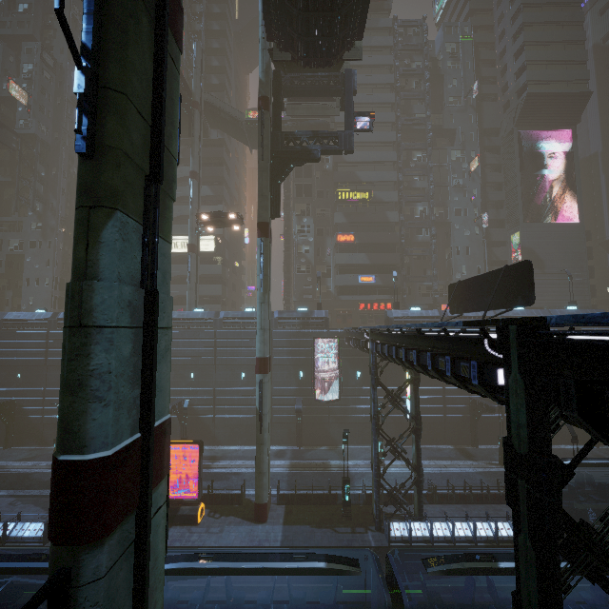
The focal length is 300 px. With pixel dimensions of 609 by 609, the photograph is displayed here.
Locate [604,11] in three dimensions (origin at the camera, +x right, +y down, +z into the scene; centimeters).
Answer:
(5996, -5844, 6081)

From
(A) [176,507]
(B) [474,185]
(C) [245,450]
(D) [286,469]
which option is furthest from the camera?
(B) [474,185]

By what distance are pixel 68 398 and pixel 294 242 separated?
4109cm

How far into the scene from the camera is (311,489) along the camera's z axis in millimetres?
21016

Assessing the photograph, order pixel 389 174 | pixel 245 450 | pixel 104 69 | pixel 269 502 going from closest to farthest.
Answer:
pixel 104 69 < pixel 269 502 < pixel 245 450 < pixel 389 174

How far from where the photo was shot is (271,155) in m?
21.9

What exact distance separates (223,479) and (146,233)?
81.4 feet

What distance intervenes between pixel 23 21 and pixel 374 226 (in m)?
66.3

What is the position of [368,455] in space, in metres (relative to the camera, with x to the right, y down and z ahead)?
(6.14, 14.41, 29.09)

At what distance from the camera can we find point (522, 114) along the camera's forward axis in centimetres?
4478

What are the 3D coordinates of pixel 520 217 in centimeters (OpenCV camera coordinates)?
(3166, -1273, 4453)

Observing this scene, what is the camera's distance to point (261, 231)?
2039 centimetres

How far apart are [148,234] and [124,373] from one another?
2478 millimetres

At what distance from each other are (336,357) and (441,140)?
40619 millimetres

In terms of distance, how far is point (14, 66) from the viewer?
49625 millimetres

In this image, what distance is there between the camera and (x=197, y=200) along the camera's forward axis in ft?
123

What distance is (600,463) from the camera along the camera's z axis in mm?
15445

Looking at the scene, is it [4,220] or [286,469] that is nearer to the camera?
[286,469]

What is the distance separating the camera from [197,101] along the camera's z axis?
3766 centimetres

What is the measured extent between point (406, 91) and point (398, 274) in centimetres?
3002

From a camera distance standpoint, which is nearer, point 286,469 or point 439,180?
point 286,469

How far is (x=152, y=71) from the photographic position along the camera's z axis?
5.57 metres

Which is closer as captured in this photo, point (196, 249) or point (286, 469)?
point (286, 469)
